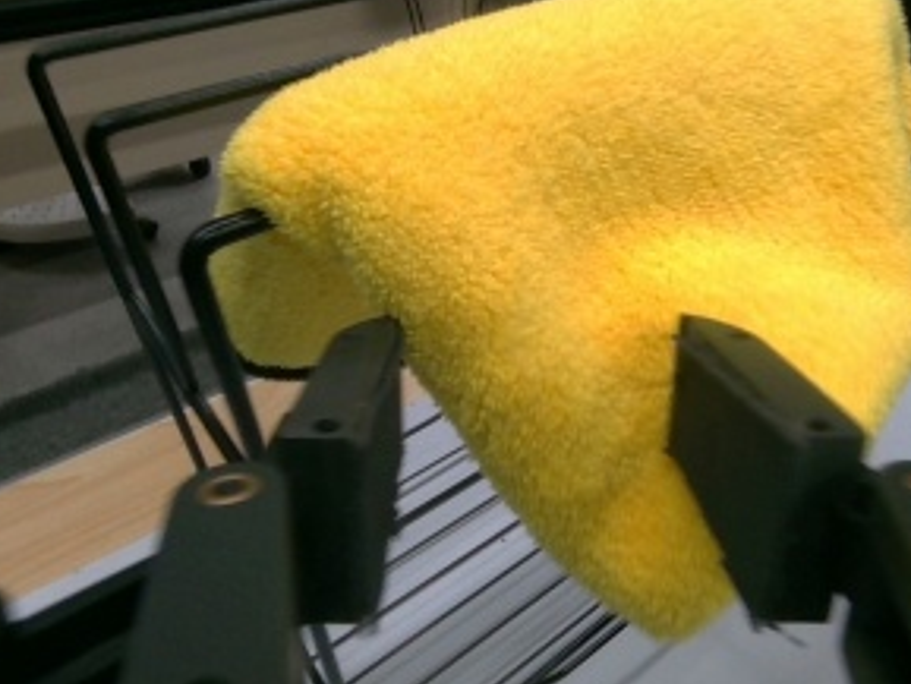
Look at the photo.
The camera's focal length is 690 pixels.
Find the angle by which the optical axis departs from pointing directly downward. ~54°
